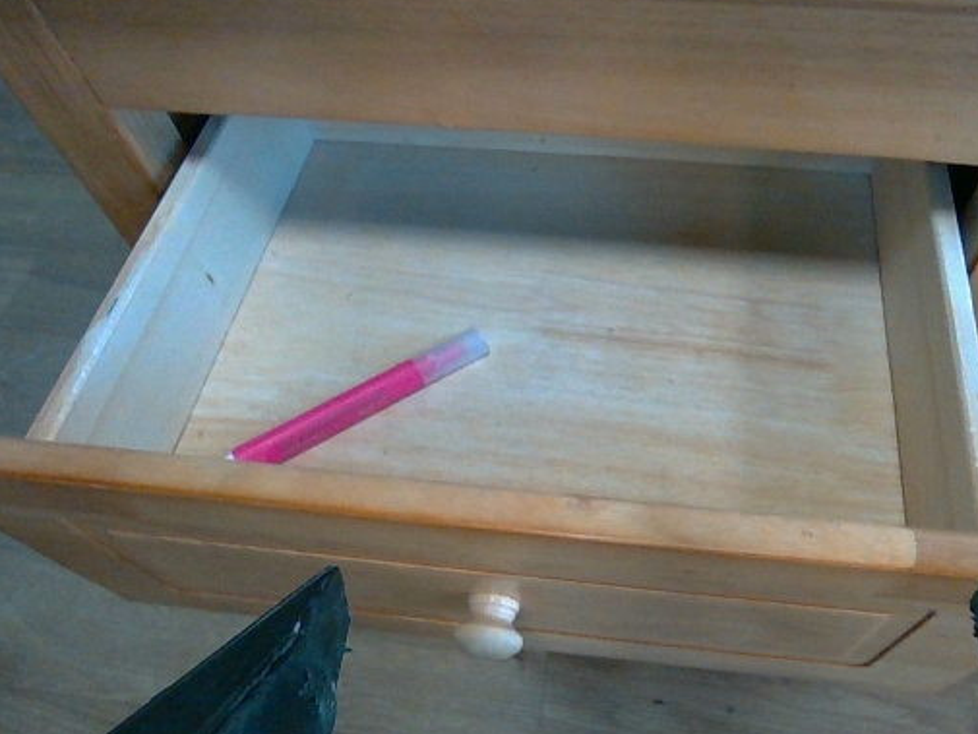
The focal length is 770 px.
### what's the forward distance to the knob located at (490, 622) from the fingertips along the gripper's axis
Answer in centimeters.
12.0

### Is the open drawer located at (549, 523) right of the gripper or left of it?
left

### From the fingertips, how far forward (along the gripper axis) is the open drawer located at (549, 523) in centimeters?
9.5

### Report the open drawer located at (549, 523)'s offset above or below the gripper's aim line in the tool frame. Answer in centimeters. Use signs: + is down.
6.4

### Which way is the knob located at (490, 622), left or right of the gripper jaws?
left

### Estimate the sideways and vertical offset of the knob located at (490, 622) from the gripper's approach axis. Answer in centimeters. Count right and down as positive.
-4.1, 12.7

